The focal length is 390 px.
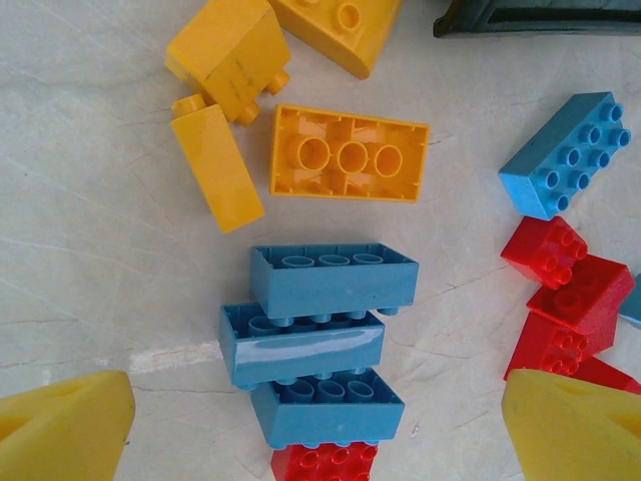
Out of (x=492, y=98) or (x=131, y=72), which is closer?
(x=131, y=72)

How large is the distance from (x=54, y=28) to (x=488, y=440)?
1.039 ft

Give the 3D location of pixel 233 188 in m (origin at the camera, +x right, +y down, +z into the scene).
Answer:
(-0.026, -0.017, 0.126)

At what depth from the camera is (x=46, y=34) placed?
0.404 ft

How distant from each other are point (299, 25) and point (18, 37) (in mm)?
90

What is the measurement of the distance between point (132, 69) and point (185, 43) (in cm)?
3.5

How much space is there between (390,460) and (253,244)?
16.2cm

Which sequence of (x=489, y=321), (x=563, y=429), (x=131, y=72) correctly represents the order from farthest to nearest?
(x=489, y=321)
(x=131, y=72)
(x=563, y=429)

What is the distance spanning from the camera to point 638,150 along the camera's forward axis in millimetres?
242

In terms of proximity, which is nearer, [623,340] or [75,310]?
[75,310]

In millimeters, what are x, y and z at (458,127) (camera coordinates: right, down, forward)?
(69, -55, 189)

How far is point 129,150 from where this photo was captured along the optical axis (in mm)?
140

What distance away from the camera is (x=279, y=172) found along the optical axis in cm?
14.5

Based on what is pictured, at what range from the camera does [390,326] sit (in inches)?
8.10

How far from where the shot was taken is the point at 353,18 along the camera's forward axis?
138mm

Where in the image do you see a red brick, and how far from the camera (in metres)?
[327,463], 0.185 metres

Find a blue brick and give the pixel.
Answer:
(567, 152)

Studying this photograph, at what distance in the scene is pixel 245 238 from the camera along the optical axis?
16.5cm

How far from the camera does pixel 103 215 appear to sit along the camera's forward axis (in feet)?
0.468
